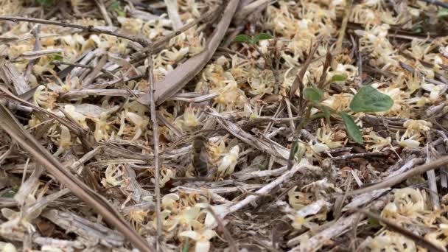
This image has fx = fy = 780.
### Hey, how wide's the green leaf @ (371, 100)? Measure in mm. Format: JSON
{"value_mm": 8}

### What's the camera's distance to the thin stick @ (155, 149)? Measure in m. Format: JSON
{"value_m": 0.253}

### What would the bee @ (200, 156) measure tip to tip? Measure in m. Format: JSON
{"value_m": 0.013}

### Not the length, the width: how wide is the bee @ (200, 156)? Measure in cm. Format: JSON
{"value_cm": 0.5}

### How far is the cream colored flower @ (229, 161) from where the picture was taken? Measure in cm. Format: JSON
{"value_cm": 25.7}

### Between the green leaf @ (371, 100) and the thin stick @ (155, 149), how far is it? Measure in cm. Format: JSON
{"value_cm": 7.0}

